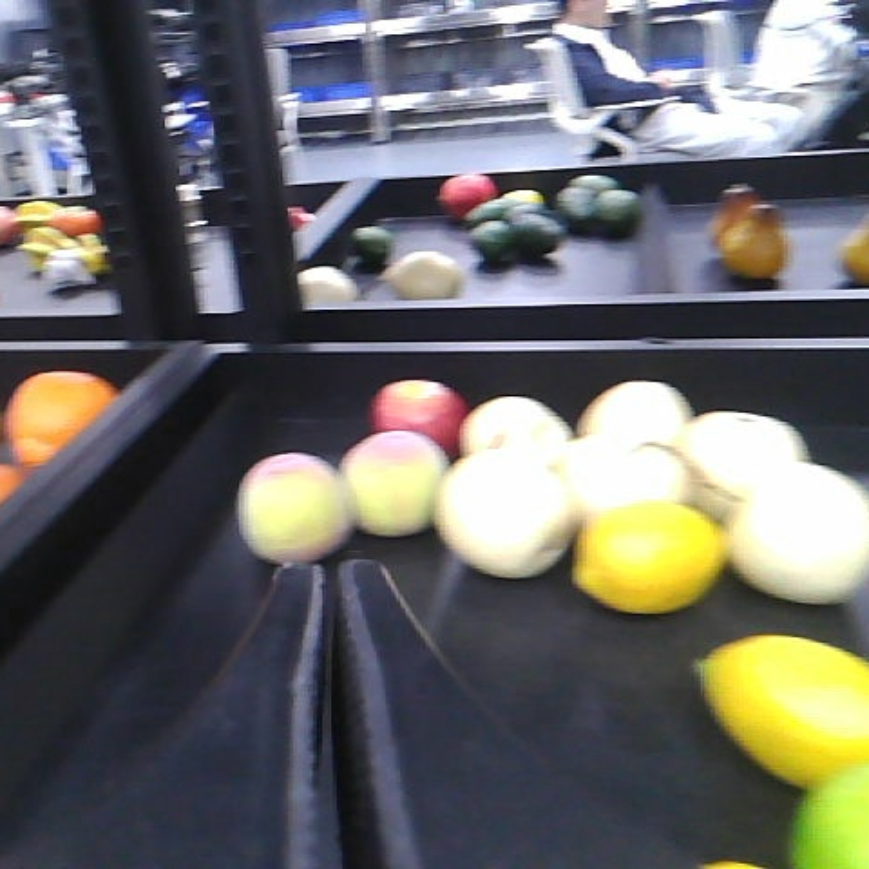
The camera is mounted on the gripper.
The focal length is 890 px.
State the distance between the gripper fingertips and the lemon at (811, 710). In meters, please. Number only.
0.36
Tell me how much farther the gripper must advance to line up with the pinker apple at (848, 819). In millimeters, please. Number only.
149
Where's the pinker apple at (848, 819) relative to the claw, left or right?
right
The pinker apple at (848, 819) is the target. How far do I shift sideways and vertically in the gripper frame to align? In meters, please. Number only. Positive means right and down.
(0.19, 0.19)
